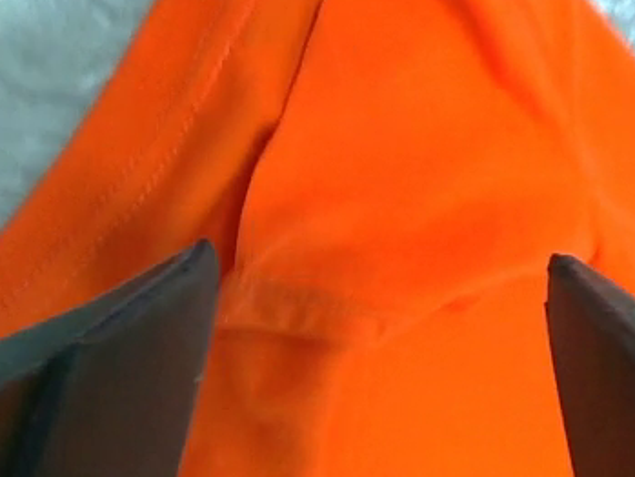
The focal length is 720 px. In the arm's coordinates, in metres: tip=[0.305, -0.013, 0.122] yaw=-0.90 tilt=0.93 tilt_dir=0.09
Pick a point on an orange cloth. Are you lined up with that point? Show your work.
Orange cloth: pixel (372, 93)
Spot straight below the gripper: (211, 198)
Gap right in the image: about 0.060 m
Gap up in the image: about 0.033 m
Image right, in the arm's axes = (cos(yaw), sin(yaw)) = (cos(-0.90), sin(-0.90)) = (0.622, -0.783)
Image up, in the arm's axes = (-sin(yaw), cos(yaw)) = (0.783, 0.622)
Move = gap right * image right + gap up * image up = 0.060 * (0.622, -0.783) + 0.033 * (0.783, 0.622) = (0.063, -0.026) m
Goal = tip + move = (0.305, -0.013) + (0.063, -0.026) = (0.368, -0.039) m
Length of the move = sqrt(0.063^2 + (-0.026)^2) = 0.068 m
Lined up (within 0.02 m)? 0.068 >= 0.02, so no
